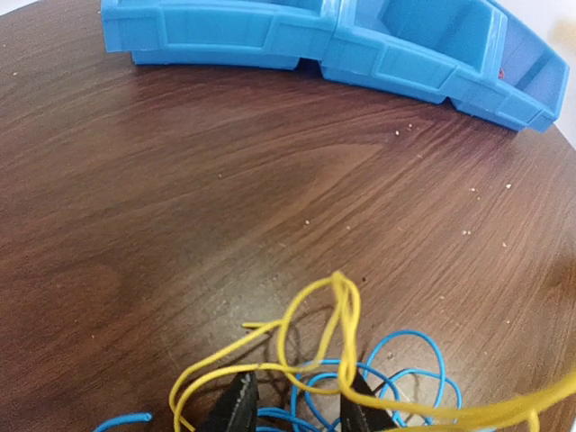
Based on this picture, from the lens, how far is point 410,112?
0.238m

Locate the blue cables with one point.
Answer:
[406, 332]

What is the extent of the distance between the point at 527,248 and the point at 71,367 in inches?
11.94

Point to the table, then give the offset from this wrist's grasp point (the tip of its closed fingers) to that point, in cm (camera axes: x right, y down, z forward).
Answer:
[179, 181], offset (-6.2, -7.6, 5.6)

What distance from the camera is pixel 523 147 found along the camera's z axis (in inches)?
11.28

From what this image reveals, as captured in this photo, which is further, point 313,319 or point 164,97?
point 164,97

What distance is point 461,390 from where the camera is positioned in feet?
0.421

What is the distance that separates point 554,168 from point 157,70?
1.512ft

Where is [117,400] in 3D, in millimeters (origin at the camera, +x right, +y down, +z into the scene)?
(-71, 70, 93)

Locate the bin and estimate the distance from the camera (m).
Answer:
(225,27), 0.162 m

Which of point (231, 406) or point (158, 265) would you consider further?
point (158, 265)

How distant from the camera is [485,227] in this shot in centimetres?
19.2

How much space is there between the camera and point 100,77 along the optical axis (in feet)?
0.572

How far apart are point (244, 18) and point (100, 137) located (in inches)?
4.51

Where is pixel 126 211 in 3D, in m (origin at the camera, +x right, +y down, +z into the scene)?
(-0.083, -0.007, 0.133)

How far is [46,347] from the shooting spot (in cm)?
9.2

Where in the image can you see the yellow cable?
(342,297)

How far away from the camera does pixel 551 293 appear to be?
0.181 metres

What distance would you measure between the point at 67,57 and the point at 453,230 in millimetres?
330

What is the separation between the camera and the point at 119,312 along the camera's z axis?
0.110m

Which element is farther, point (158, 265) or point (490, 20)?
point (490, 20)
